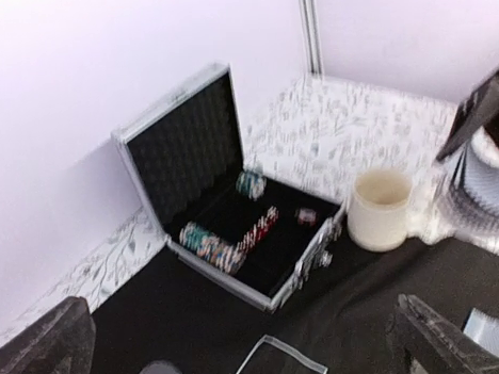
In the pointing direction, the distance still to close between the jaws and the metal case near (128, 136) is 32.3 centimetres.
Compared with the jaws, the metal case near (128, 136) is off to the left.
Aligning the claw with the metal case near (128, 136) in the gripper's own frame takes 13.7 centimetres left and 9.5 centimetres down.
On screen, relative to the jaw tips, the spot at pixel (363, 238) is higher.
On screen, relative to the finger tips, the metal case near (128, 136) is higher.
